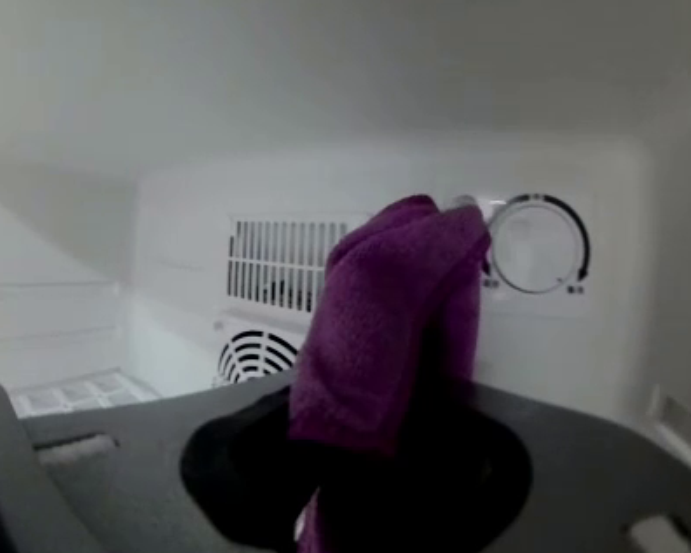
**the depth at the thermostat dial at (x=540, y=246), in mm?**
The thermostat dial at (x=540, y=246) sits about 88 mm away.

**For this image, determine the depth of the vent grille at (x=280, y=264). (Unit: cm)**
13.5 cm.

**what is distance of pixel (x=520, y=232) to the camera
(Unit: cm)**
Depth: 9.1 cm.

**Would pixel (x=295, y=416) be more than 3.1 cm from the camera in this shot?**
yes

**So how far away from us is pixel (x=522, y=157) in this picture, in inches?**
Close to 3.3 in.

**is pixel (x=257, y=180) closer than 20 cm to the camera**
yes

